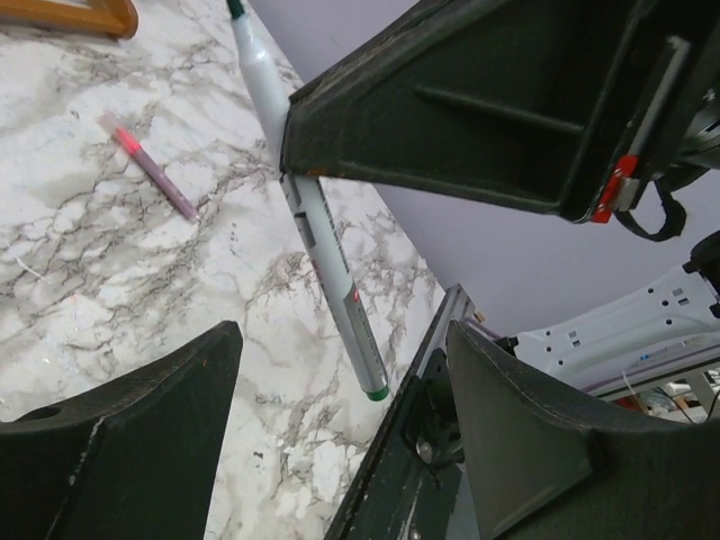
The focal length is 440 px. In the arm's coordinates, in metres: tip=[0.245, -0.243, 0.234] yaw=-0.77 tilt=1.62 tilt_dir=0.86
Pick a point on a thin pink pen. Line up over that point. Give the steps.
Thin pink pen: at (108, 120)
Where the gripper would land: (343, 331)
Gap right in the image ≈ -0.108 m
Gap up in the image ≈ 0.289 m
Image right, in the arm's axes = (cos(yaw), sin(yaw)) = (cos(-0.77), sin(-0.77)) = (0.718, -0.696)
Image up, in the arm's axes = (-sin(yaw), cos(yaw)) = (0.696, 0.718)
Move = gap right · image right + gap up · image up = -0.108 · (0.718, -0.696) + 0.289 · (0.696, 0.718) = (0.124, 0.283) m
New position = tip + move = (0.245, -0.243) + (0.124, 0.283) = (0.369, 0.040) m
Distance to move = √(0.124² + 0.283²) = 0.309 m
Already lined up (within 0.02 m)? 0.309 ≥ 0.02, so no
